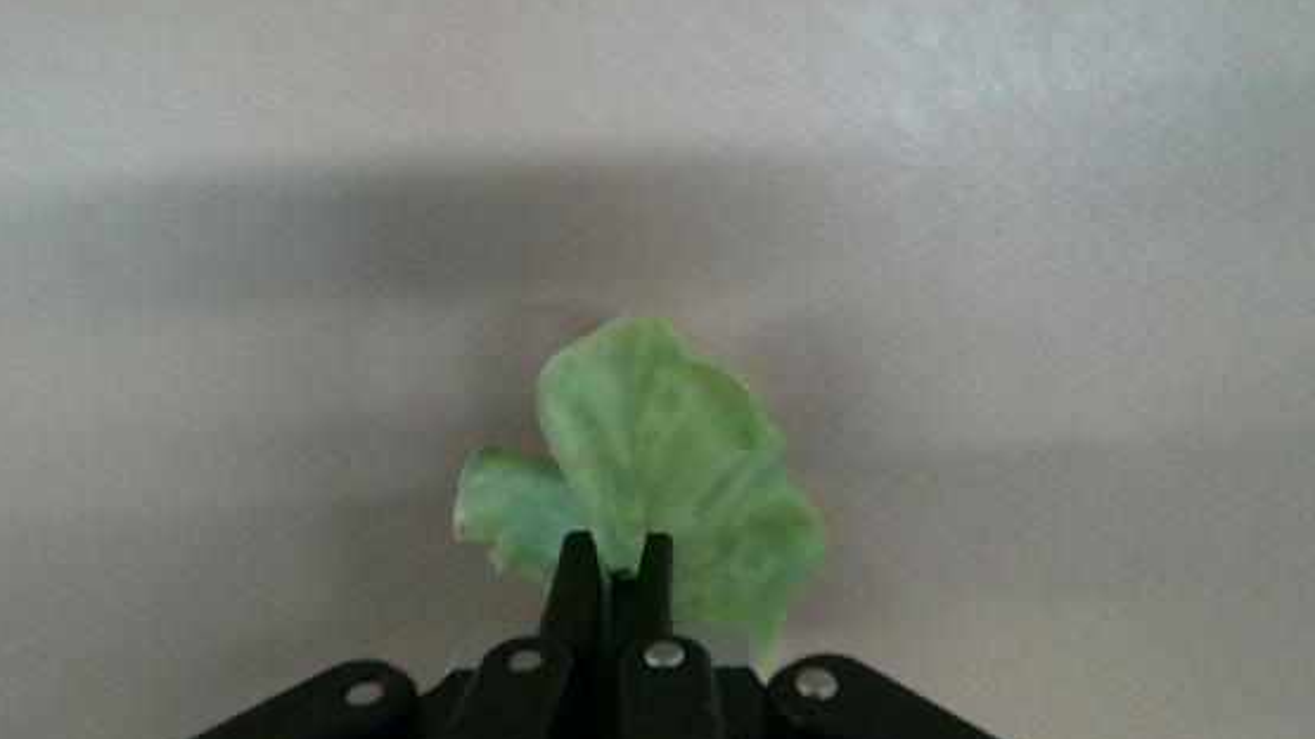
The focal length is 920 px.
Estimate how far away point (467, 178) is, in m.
0.192
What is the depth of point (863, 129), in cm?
18.7
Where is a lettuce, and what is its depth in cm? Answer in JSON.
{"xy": [652, 482], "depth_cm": 16.4}
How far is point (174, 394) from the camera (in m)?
0.201
